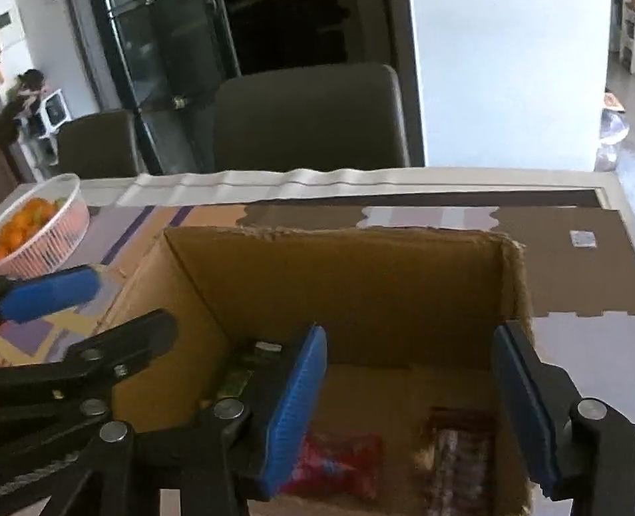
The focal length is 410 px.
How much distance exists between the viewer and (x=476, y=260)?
0.21m

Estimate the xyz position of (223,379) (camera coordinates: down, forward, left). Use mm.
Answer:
(102, 332, 82)

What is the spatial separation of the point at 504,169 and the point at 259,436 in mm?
513

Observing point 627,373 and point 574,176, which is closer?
point 627,373

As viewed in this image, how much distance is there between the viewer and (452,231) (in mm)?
209

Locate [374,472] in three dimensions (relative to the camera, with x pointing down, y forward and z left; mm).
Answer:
(149, 255, -32)

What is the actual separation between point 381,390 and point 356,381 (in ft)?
0.07

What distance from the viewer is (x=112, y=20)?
58.79 inches

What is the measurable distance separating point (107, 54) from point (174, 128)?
522 mm

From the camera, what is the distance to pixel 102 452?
2.65 inches

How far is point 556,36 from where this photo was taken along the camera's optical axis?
2.926ft

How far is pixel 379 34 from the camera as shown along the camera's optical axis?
1270 mm

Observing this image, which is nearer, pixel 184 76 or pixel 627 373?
pixel 627 373

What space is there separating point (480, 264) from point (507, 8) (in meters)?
1.06

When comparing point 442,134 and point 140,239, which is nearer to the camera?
point 140,239

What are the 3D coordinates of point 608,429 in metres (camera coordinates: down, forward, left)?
(0.033, 0.057, -0.050)

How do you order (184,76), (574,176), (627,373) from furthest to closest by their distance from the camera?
(184,76), (574,176), (627,373)

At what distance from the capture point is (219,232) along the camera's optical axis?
0.848ft

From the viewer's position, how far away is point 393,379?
308mm

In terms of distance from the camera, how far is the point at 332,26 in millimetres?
2808

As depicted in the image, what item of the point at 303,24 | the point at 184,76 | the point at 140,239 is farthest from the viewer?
the point at 303,24

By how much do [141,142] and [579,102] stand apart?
1.91 meters

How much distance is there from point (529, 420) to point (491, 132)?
1.29 m
